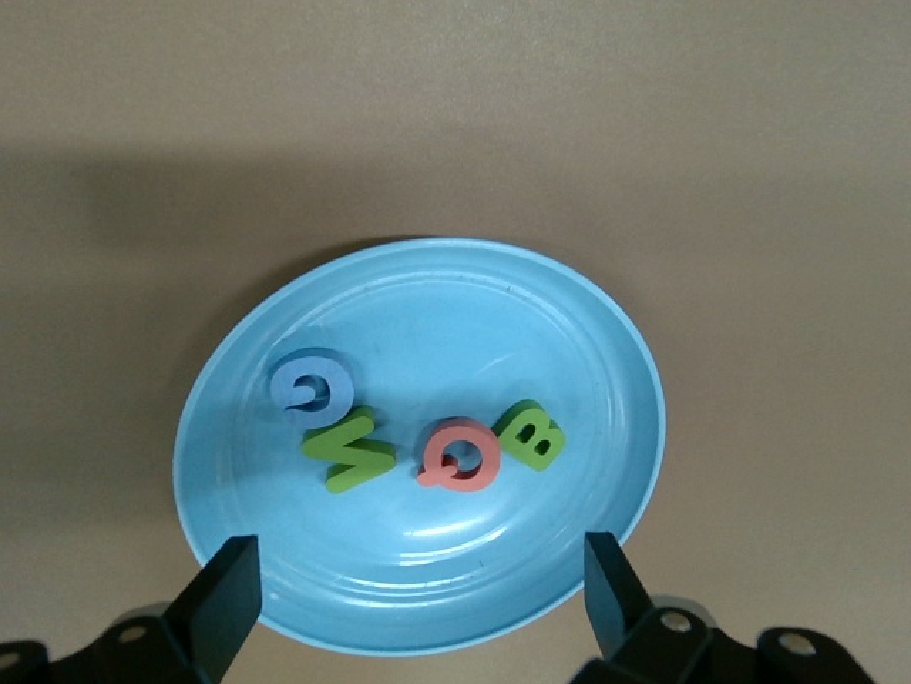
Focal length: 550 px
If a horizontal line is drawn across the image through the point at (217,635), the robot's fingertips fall above it.
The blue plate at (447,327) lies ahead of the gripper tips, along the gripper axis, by 6.3 centimeters.
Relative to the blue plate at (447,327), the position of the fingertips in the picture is lower.
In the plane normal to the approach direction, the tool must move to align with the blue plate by 0.7 centimeters right and 6.0 centimeters up.
